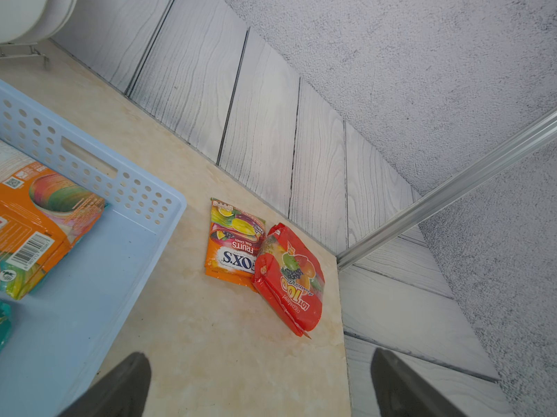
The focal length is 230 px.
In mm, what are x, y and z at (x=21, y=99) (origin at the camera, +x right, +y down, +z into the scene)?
(-288, -114, 248)

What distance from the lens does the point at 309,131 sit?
512 mm

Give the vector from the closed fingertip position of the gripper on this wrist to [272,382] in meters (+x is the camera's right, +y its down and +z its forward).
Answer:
(-0.003, 0.180, 0.235)

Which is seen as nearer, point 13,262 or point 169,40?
point 13,262

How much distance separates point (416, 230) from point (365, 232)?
0.116 meters

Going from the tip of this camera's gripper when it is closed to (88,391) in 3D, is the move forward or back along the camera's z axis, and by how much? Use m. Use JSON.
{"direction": "back", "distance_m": 0.028}

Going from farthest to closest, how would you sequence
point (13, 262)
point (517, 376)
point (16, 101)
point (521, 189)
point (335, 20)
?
1. point (521, 189)
2. point (335, 20)
3. point (517, 376)
4. point (16, 101)
5. point (13, 262)

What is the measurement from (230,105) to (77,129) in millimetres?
282

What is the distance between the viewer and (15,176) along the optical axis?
0.757 ft

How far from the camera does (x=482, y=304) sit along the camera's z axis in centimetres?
40.0

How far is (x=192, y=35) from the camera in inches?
17.03

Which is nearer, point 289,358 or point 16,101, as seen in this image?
point 16,101

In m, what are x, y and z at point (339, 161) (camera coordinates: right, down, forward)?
(0.134, -0.096, 0.544)

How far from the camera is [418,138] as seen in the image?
51.2 cm

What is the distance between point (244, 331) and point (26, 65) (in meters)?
0.525

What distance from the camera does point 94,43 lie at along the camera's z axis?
1.439 ft

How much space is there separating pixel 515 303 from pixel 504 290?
22 mm

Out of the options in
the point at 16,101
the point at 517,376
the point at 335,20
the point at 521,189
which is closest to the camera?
the point at 16,101

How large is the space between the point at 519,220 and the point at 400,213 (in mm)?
200

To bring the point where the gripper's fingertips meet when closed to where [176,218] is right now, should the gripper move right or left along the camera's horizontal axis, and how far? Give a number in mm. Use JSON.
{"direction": "left", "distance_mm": 122}

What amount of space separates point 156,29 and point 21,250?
1.335 feet

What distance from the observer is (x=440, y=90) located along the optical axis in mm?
461

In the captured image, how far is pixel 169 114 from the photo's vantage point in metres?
0.503

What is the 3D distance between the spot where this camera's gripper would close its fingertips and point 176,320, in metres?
0.248

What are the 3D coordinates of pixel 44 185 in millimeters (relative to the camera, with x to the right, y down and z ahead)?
(-260, -24, 244)

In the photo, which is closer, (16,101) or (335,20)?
(16,101)

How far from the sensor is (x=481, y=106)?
0.470 m
